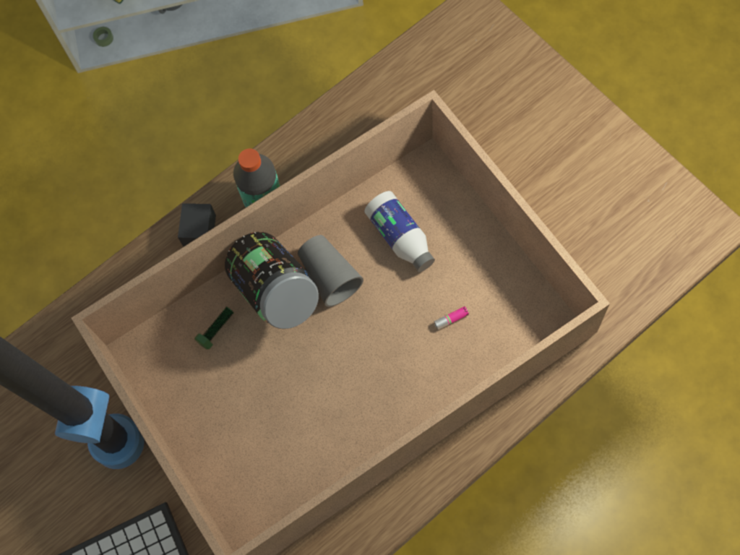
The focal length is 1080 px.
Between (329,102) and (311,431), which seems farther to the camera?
(329,102)

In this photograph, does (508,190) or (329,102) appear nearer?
(508,190)

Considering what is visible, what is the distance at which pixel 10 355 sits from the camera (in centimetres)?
112.3

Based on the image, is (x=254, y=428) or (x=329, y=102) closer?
(x=254, y=428)

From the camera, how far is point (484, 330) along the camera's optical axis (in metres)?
1.54

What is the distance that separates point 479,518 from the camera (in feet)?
7.69

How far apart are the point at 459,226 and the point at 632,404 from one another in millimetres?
999

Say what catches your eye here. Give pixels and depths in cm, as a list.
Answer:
- bolt (214, 329): 154.7 cm
- bottle (254, 176): 152.1 cm

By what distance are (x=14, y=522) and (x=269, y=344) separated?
16.77 inches

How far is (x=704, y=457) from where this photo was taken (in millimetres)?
2363

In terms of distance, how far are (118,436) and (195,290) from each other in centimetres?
25.4

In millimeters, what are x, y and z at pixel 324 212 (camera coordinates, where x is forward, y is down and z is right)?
(1622, -97, -68)

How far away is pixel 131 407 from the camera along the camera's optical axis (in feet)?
4.62

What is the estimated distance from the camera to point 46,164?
2.72m

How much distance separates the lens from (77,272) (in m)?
2.61

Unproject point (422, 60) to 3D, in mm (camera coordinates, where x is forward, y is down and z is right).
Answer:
(1711, -344, 83)

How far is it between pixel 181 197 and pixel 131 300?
1198 mm

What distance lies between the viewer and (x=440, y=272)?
5.174 ft
